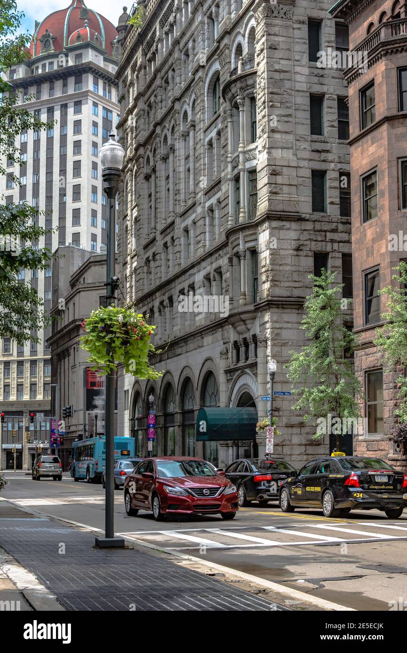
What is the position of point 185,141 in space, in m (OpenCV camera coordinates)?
(-1.31, -13.44, 60.66)

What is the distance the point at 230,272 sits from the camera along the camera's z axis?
46.7 meters

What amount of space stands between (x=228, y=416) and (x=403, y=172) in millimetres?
15962

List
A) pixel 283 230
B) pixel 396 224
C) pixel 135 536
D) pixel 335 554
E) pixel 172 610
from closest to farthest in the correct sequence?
pixel 172 610 < pixel 335 554 < pixel 135 536 < pixel 396 224 < pixel 283 230

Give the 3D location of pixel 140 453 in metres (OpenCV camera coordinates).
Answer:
(-5.16, 10.45, 68.75)

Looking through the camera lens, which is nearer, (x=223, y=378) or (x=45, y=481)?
(x=223, y=378)

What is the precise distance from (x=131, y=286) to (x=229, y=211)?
30.4 meters

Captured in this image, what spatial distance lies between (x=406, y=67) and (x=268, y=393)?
16.2 meters

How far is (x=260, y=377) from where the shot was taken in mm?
41750

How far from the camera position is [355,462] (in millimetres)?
22312

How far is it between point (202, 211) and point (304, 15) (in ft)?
48.1

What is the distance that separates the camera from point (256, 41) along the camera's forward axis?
44656 mm

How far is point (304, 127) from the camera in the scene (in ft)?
144

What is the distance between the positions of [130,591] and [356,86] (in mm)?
30770

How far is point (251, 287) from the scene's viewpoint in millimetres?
44625

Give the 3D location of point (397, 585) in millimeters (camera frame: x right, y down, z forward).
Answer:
(2439, 3247, 10500)

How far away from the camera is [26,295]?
17969 mm

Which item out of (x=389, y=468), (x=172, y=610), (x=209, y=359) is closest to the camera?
(x=172, y=610)

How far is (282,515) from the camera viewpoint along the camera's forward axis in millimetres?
23234

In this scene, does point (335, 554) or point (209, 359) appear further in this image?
point (209, 359)

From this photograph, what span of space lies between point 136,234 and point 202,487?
56360mm

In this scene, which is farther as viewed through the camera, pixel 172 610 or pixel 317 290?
pixel 317 290

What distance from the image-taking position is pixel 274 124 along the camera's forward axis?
42.8m
